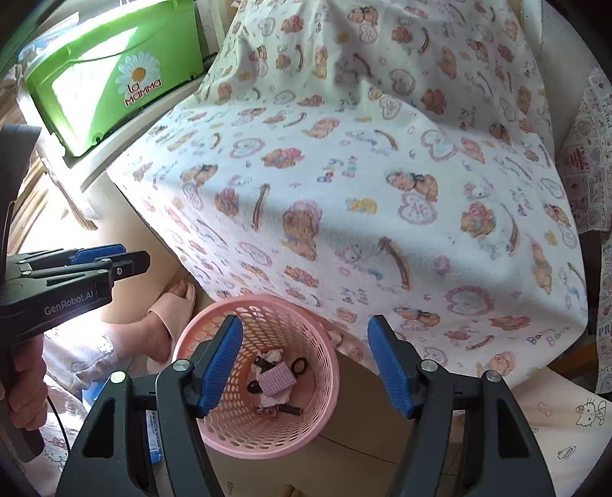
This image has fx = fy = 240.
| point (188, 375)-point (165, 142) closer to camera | point (188, 375) |
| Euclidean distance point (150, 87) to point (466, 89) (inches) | 22.7 |
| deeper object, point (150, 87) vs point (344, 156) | point (150, 87) |
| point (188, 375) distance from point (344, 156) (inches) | 6.7 |
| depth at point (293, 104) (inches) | 9.6 |
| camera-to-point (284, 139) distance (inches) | 7.5 |
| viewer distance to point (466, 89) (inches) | 6.5 |
